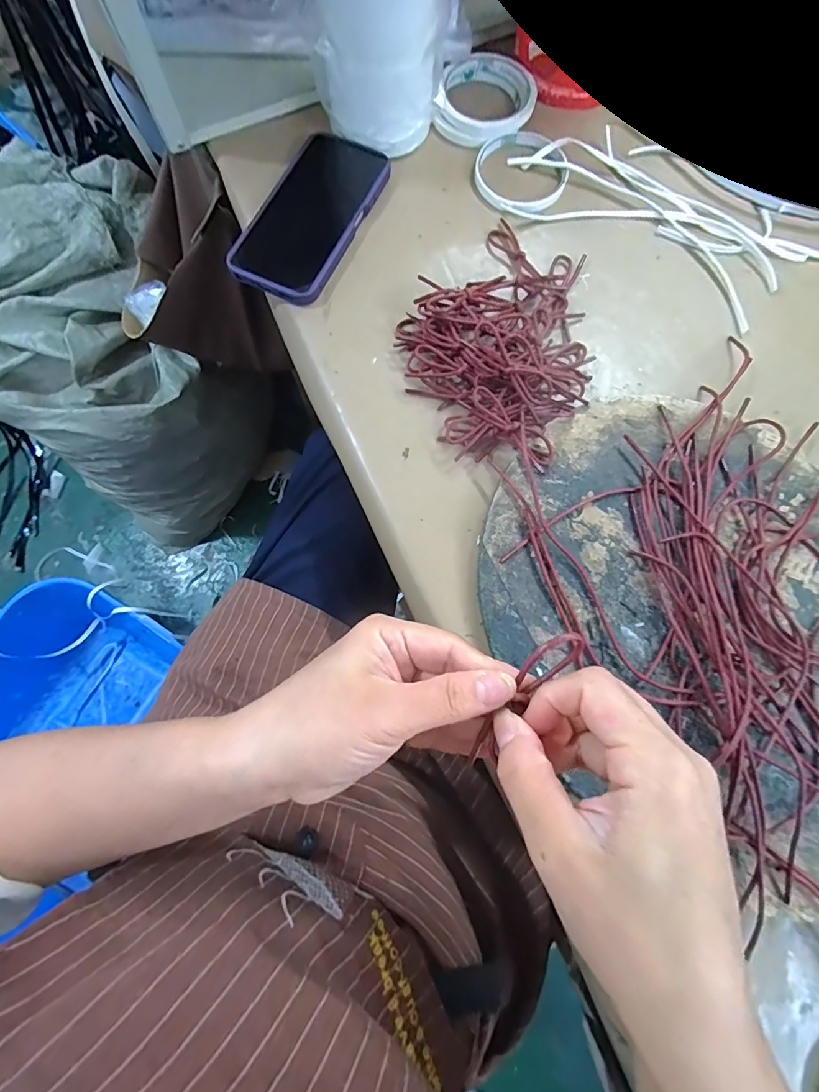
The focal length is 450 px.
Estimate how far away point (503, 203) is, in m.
0.398
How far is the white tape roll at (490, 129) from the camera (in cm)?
41.6
